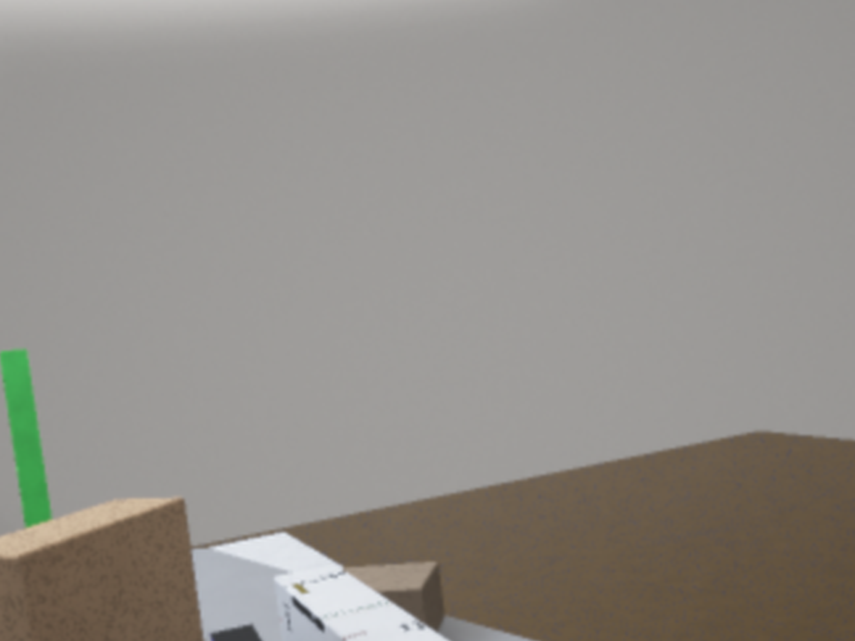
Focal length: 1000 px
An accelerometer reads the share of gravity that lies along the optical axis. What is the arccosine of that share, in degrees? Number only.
89

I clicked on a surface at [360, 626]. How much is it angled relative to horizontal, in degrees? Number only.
1

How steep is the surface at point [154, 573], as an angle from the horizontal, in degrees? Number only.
90

